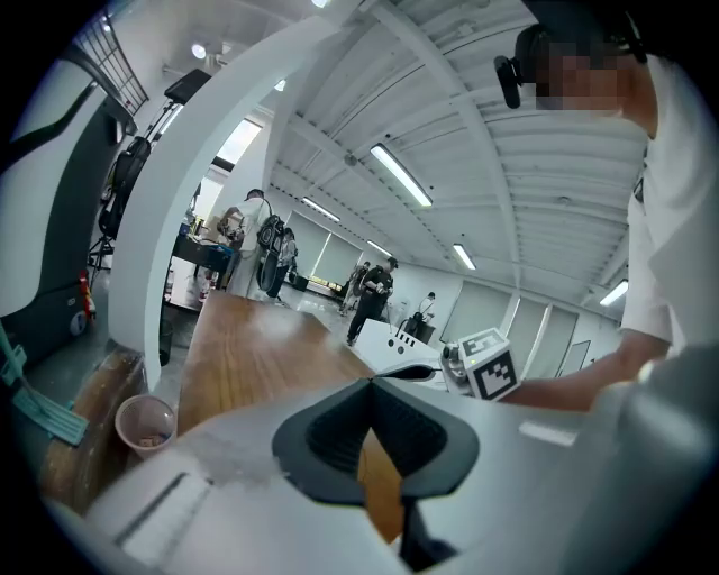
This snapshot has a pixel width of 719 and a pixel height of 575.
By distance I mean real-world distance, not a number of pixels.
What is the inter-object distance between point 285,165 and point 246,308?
4.027m

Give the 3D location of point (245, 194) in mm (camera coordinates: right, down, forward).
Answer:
(-3441, -2773, 3912)

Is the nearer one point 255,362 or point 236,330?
point 255,362

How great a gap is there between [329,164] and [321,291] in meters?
3.531

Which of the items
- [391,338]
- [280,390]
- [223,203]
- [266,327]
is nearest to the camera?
[280,390]

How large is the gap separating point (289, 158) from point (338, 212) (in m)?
1.868

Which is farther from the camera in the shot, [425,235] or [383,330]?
[425,235]

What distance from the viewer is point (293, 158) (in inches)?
110.34

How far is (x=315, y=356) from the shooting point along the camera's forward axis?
0.575m

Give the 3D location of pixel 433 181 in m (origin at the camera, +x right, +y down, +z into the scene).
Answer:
(1.033, -1.663, 2.209)

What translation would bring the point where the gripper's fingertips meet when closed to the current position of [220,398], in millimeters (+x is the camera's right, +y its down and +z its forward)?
(-280, 150, 120)

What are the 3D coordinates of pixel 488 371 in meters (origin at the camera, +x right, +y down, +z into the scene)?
(0.144, 0.095, 0.162)

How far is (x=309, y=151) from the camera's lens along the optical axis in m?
2.455

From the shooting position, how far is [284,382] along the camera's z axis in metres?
0.377

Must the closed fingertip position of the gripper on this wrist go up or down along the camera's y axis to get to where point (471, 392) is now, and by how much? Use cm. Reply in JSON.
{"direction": "down", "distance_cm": 7.1}

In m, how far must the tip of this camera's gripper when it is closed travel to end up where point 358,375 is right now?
0.528

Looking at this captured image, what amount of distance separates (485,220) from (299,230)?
15.975 ft

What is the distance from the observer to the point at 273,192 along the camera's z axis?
4.407 metres

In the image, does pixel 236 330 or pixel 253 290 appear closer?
pixel 236 330

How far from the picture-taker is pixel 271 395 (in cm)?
31.2

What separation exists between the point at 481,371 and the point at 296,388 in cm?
40.5

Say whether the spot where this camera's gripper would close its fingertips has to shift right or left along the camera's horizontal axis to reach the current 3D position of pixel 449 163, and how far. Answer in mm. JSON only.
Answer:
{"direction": "right", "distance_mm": 1075}

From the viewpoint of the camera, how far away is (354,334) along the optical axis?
125.06 inches

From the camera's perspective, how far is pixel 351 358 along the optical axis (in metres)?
0.686

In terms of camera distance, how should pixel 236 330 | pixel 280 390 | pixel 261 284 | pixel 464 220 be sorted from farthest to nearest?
pixel 464 220, pixel 261 284, pixel 236 330, pixel 280 390

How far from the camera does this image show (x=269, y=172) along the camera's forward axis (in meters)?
3.131

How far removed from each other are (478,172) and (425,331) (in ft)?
11.790
